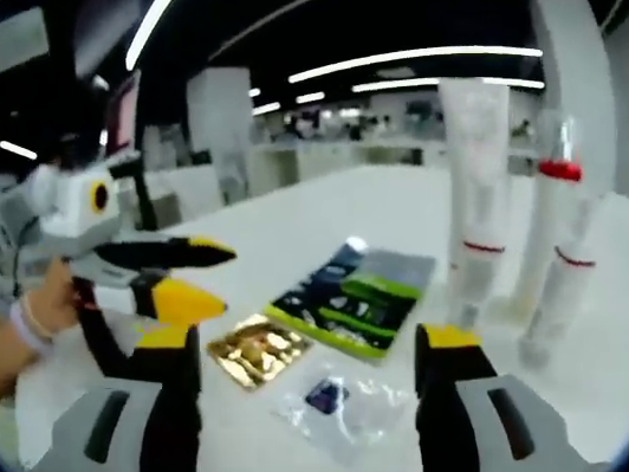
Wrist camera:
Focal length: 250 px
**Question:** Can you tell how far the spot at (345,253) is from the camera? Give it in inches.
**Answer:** 12.2 inches.

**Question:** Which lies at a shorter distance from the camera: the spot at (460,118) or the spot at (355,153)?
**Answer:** The nearer one is the spot at (460,118).

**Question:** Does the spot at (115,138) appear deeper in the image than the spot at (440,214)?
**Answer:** Yep

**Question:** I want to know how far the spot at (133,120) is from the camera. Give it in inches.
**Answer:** I'd say 19.5 inches.

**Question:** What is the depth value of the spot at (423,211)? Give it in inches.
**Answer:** Approximately 17.0 inches.

